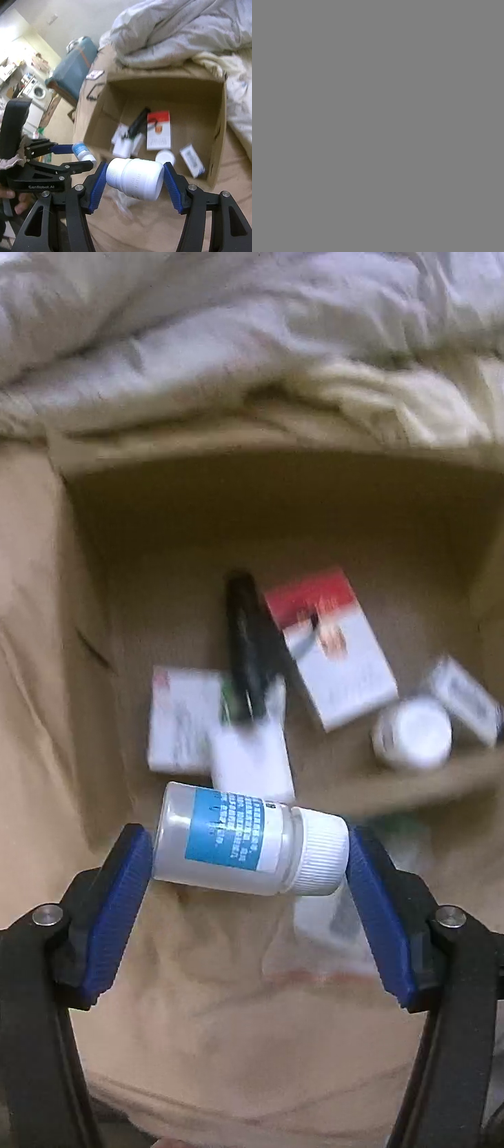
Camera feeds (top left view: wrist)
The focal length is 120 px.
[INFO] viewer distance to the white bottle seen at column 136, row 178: 0.093 m
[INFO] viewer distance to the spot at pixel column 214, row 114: 0.238 m
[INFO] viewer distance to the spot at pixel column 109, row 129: 0.342 m
